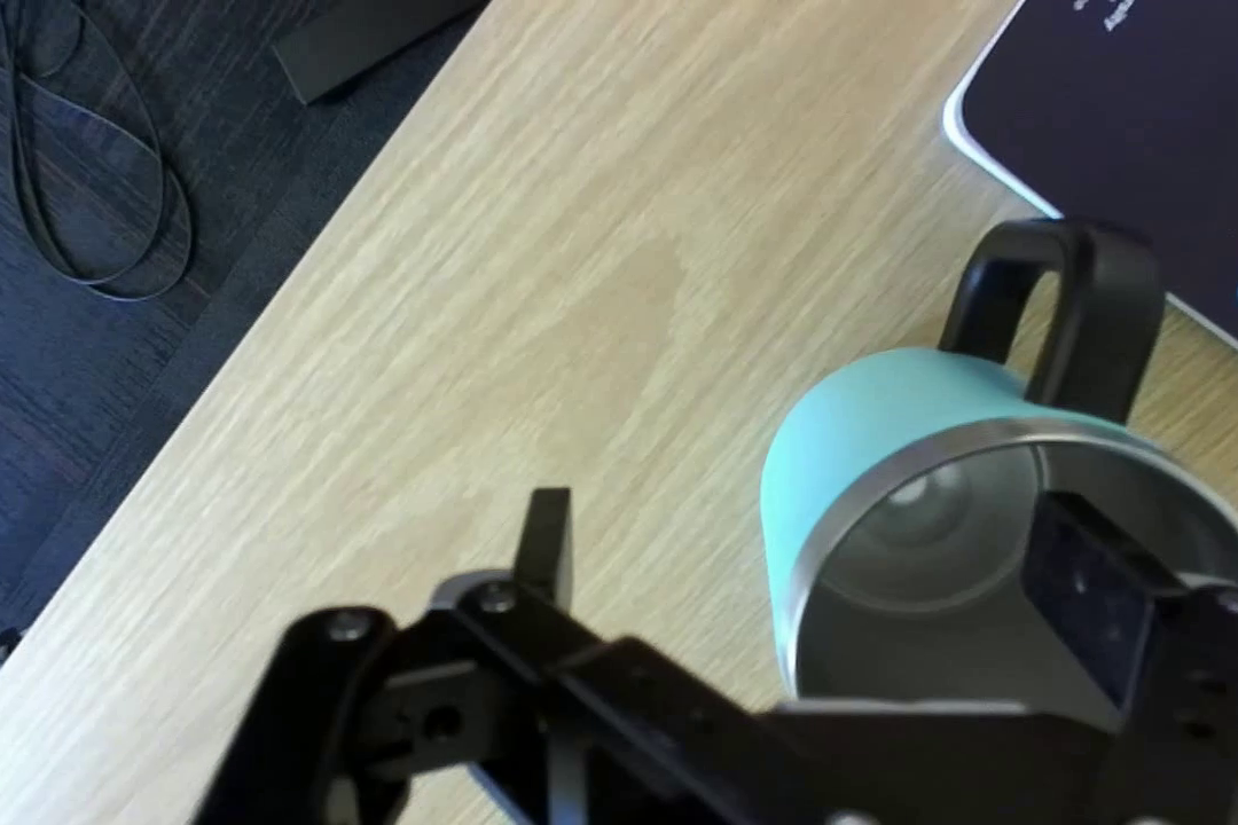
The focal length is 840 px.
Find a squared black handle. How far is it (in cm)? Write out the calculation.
Position in the image: (1107, 308)
Opposite edges: (1027, 400), (1088, 220)
Size in pixels = sqrt((1088 - 1027)^2 + (400 - 220)^2) = 190 px
Real size: about 3.8 cm
Depth = focal length * real size / size in pixels = 840 * 3.8 / 190 = 16.8 cm
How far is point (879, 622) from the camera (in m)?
0.257
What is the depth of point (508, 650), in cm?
10.4
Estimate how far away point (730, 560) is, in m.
0.285
